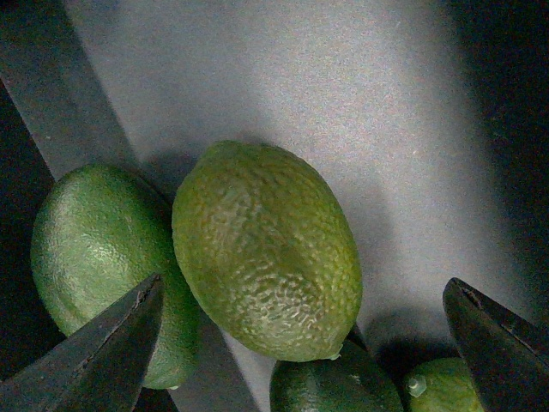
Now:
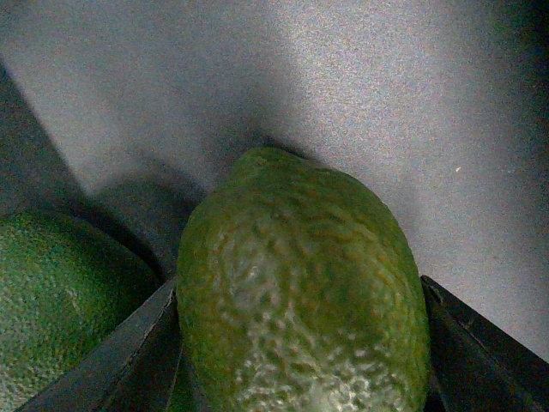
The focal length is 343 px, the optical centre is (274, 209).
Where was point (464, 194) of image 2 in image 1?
[418, 169]
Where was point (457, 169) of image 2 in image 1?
[414, 151]
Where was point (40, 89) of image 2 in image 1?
[113, 80]
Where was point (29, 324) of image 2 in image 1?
[100, 233]
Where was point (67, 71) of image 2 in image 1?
[134, 68]
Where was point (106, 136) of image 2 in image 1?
[157, 116]
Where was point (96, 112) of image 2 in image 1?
[151, 98]
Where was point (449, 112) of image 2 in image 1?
[405, 107]
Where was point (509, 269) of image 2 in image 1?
[455, 230]
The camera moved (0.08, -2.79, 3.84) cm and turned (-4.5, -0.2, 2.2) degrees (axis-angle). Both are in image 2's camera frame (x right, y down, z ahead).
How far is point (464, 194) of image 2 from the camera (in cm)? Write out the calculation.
Same point in image 1: (418, 169)
Lens distortion: small
Without the rotation = (418, 169) rotated by (4.5, 0.2, -2.2) degrees = (419, 136)
Shift in y = 136 - 194 = -58 px
Pixels from centre = 136 - 209 = -73 px
Depth = (focal length * move down - pixels from centre * move ahead) / shift = (343 * (-2.79) - (-73) * 3.84) / (-58) = (-956.97 - (-280.32)) / (-58) = -676.65 / (-58) = 11.7 cm
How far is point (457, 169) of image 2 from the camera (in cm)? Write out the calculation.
Same point in image 1: (414, 151)
Lens distortion: small
Without the rotation = (414, 151) rotated by (4.5, 0.2, -2.2) degrees = (415, 117)
Shift in y = 117 - 169 = -52 px
Pixels from centre = 117 - 209 = -92 px
Depth = (focal length * move down - pixels from centre * move ahead) / shift = (343 * (-2.79) - (-92) * 3.84) / (-52) = (-956.97 - (-353.28)) / (-52) = -603.69 / (-52) = 11.6 cm
